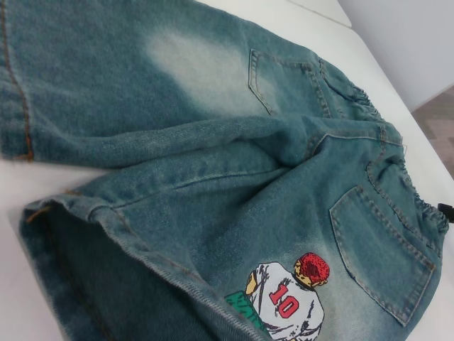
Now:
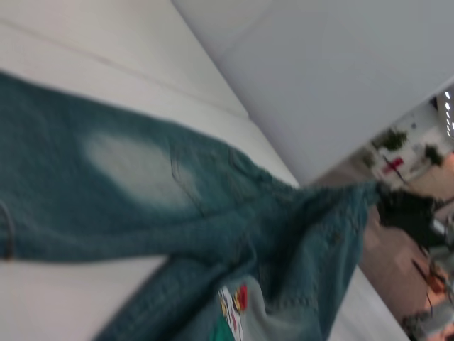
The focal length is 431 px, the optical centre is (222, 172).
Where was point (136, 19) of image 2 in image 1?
out of view
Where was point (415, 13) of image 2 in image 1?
out of view
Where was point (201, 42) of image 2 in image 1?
out of view
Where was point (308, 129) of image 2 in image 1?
[420, 41]
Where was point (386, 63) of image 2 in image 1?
out of view
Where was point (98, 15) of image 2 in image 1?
out of view
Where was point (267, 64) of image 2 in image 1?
out of view
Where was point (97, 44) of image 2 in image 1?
out of view
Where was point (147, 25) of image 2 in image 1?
out of view
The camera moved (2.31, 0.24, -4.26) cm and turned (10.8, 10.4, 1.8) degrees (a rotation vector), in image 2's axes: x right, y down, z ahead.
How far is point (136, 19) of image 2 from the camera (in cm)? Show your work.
In image 1: out of view, so can't triangulate
Depth ≈ 80.0 cm
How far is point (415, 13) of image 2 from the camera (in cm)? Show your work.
In image 1: out of view, so can't triangulate
Depth ≈ 88.2 cm
